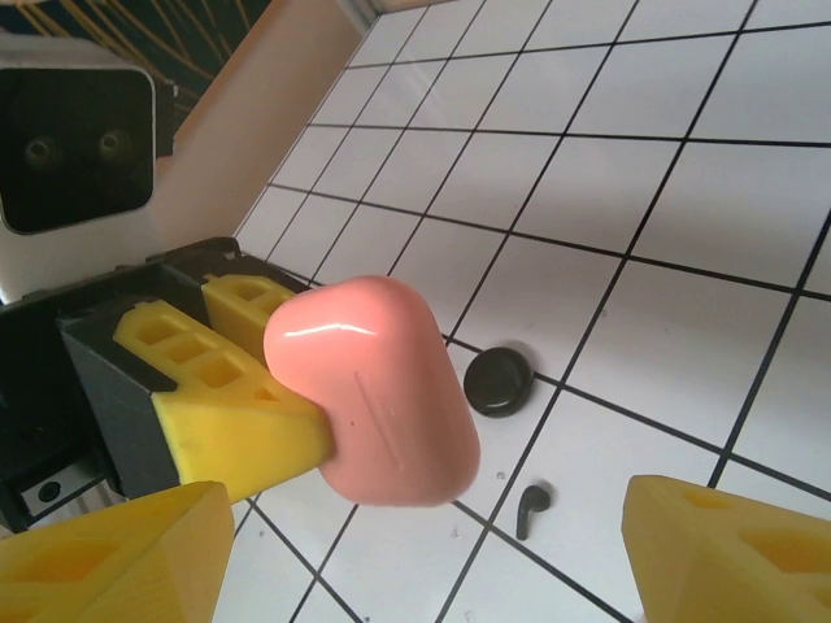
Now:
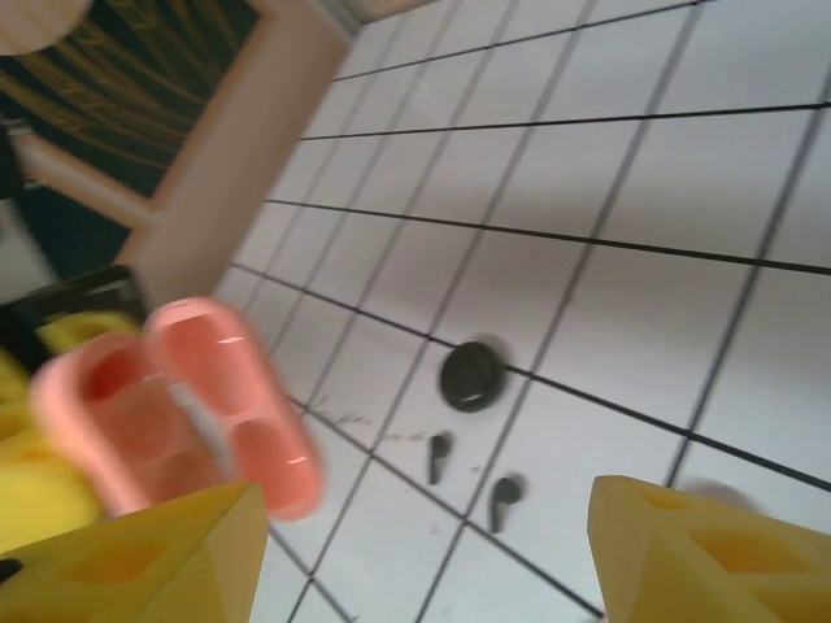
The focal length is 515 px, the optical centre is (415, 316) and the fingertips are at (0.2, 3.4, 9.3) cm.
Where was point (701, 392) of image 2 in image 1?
[741, 414]
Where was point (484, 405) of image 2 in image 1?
[512, 412]
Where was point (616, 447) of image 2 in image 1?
[650, 460]
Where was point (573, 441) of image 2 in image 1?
[605, 453]
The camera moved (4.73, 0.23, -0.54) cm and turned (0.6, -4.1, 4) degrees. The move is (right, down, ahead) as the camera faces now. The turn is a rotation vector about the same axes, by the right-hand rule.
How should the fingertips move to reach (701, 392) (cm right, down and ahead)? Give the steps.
Same point in image 1: (741, 414)
Lens distortion: small
With the camera's turn undone = (741, 414) rotated by (-0.6, 4.1, -4) degrees = (803, 399)
Shift in x = 803 - 701 = 102 px
Pixels from centre = 803 - 415 = 388 px
Depth = (focal length · move right - pixels from centre · move ahead) / shift = (515 · 4.73 - 388 · (-0.54)) / 102 = (2435.95 - (-209.52)) / 102 = 2645.47 / 102 = 25.9 cm
Right of the camera ≈ 14.5 cm
Down from the camera ≈ 3.9 cm
Offset = (right, down, depth) - fingertips = (14.5, 3.9, 25.9) - (0.2, 3.4, 9.3) = (14.3, 0.5, 16.6) cm
Between the fingers? no
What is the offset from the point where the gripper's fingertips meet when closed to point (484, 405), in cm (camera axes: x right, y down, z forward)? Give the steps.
Same point in image 1: (512, 412)
Lens distortion: small
With the camera's turn undone = (512, 412) rotated by (-0.6, 4.1, -4) degrees = (558, 411)
Shift in x = 558 - 484 = 74 px
Pixels from centre = 558 - 415 = 143 px
Depth = (focal length · move right - pixels from centre · move ahead) / shift = (515 · 4.73 - 143 · (-0.54)) / 74 = (2435.95 - (-77.22)) / 74 = 2513.17 / 74 = 34.0 cm
Right of the camera = (x - centre x) · depth / focal length = (484 - 415) · 34.0 / 515 = 4.6 cm
Down from the camera = (y - centre y) · depth / focal length = (405 - 316) · 34.0 / 515 = 5.9 cm
Offset = (right, down, depth) - fingertips = (4.6, 5.9, 34.0) - (0.2, 3.4, 9.3) = (4.4, 2.5, 24.7) cm
Between the fingers? no
